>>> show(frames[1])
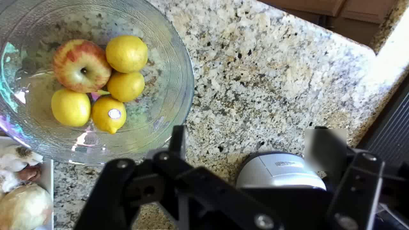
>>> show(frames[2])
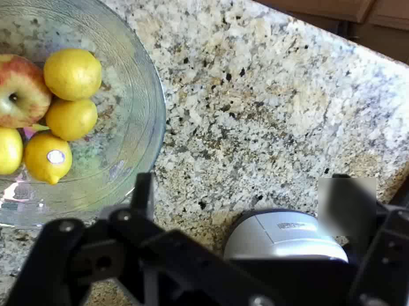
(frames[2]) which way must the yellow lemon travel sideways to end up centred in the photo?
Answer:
right
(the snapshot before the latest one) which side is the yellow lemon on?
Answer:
left
